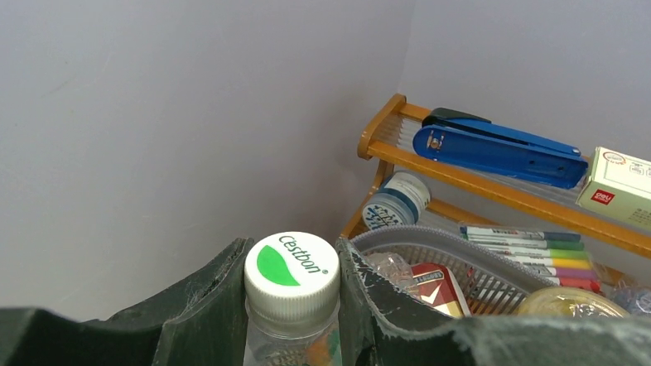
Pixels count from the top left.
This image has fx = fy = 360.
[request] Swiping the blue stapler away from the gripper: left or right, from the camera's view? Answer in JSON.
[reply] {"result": "right"}
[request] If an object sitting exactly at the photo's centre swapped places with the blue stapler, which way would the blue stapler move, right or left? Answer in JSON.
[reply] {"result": "left"}
